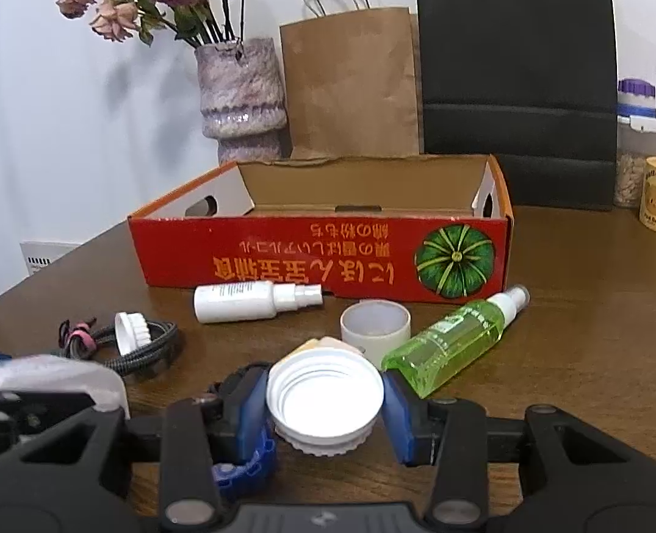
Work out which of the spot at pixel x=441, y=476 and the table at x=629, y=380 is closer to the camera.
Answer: spot at pixel x=441, y=476
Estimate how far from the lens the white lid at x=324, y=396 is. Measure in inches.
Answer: 5.3
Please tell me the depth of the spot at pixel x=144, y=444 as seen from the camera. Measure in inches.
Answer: 3.4
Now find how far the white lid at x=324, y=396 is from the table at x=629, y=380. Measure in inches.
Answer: 8.4
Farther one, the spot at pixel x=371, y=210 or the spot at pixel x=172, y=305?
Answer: spot at pixel x=371, y=210
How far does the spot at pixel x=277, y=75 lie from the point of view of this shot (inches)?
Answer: 25.4
